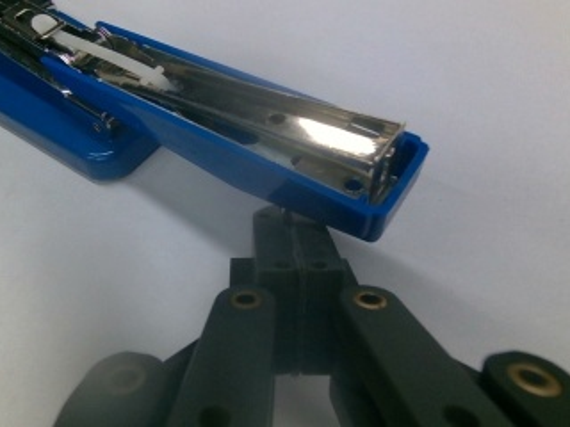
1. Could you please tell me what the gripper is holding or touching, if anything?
Its fingertips are at the edge of the blue stapler, but it isn't clear whether they are gripping or touching it.
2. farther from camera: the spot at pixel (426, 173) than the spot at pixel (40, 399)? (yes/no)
yes
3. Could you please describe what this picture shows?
A dark gripper with its fingers together is at the edge of an opened blue stapler with a shiny metal channel, on a plain white surface.
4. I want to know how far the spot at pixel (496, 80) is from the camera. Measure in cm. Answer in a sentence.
The spot at pixel (496, 80) appears at a camera distance of 16.2cm.
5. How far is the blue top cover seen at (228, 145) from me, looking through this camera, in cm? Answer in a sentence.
The distance between the camera and the blue top cover seen at (228, 145) comes out to 9.3cm.
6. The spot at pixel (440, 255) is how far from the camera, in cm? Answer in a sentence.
In camera coordinates, the spot at pixel (440, 255) has a depth of 11.9cm.
